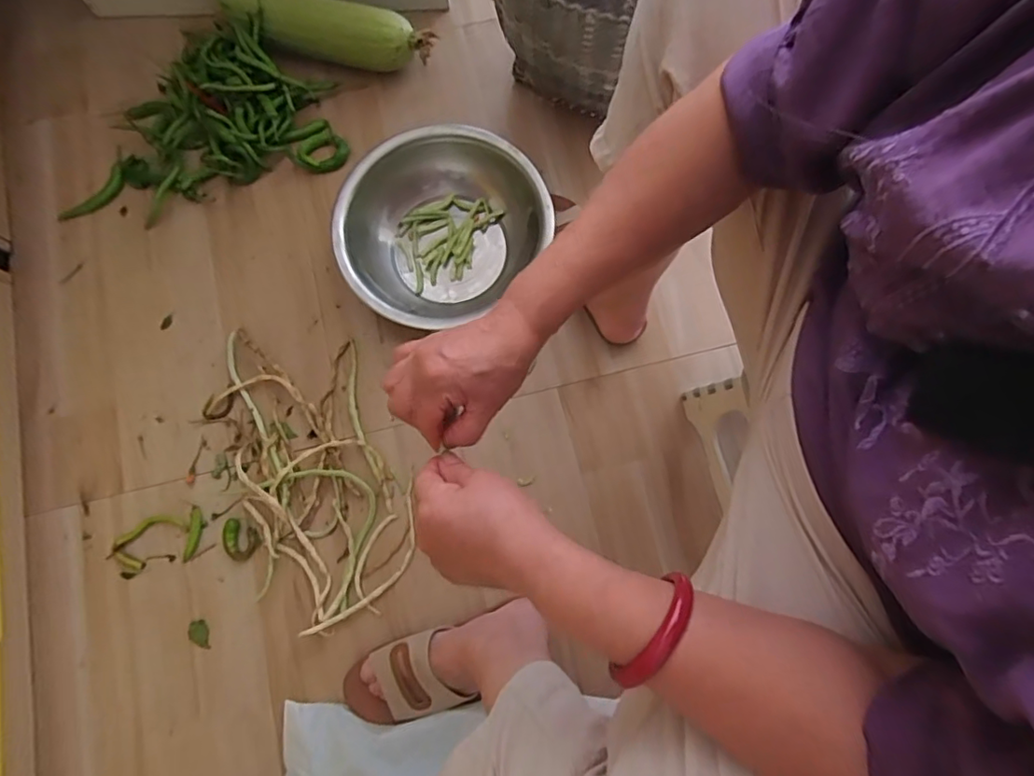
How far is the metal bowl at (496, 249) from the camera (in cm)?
74.9
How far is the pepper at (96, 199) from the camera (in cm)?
83.0
